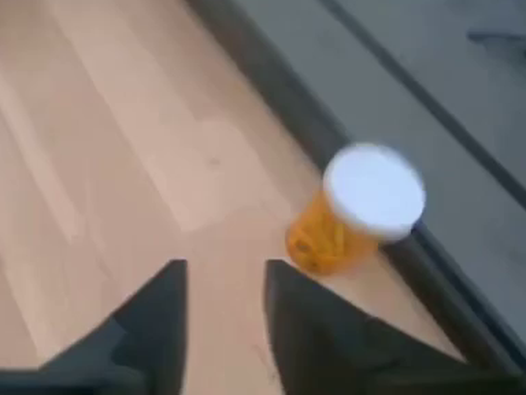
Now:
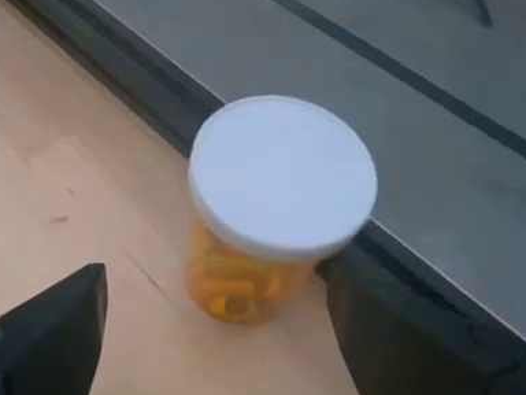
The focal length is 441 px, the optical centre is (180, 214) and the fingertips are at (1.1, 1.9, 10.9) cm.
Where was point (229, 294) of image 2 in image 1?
[313, 248]
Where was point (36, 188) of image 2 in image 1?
[203, 139]
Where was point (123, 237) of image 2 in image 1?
[257, 187]
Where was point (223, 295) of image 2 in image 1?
[309, 248]
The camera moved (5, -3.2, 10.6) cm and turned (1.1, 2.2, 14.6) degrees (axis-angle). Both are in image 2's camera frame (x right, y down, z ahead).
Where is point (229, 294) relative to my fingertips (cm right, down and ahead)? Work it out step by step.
Same point in image 1: (313, 248)
Lens distortion: small
Corrected for the turn = (313, 248) rotated by (-1.1, -2.2, -14.6) degrees = (300, 224)
Shift in x = 300 - 229 = 71 px
Pixels from centre = 300 - 180 = 120 px
Depth = (focal length × move right - pixels from centre × move ahead) / shift = (441 × 5 - 120 × 10.6) / 71 = (2205 - 1272) / 71 = 933 / 71 = 13.1 cm
Right of the camera = (x - centre x) × depth / focal length = (229 - 180) × 13.1 / 441 = 1.5 cm
Down from the camera = (y - centre y) × depth / focal length = (294 - 214) × 13.1 / 441 = 2.4 cm
Offset = (right, down, depth) - fingertips = (1.5, 2.4, 13.1) - (1.1, 1.9, 10.9) = (0.4, 0.5, 2.2) cm
Between the fingers? no
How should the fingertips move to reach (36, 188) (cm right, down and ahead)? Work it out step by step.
Same point in image 1: (203, 139)
Lens distortion: small
Corrected for the turn = (203, 139) rotated by (-1.1, -2.2, -14.6) degrees = (168, 146)
Shift in x = 168 - 36 = 132 px
Pixels from centre = 168 - 180 = -12 px
Depth = (focal length × move right - pixels from centre × move ahead) / shift = (441 × 5 - (-12) × 10.6) / 132 = (2205 - (-127.2)) / 132 = 2332.2 / 132 = 17.7 cm
Right of the camera = (x - centre x) × depth / focal length = (36 - 180) × 17.7 / 441 = -5.8 cm
Down from the camera = (y - centre y) × depth / focal length = (188 - 214) × 17.7 / 441 = -1.0 cm
Offset = (right, down, depth) - fingertips = (-5.8, -1.0, 17.7) - (1.1, 1.9, 10.9) = (-6.9, -2.9, 6.8) cm
Between the fingers? no
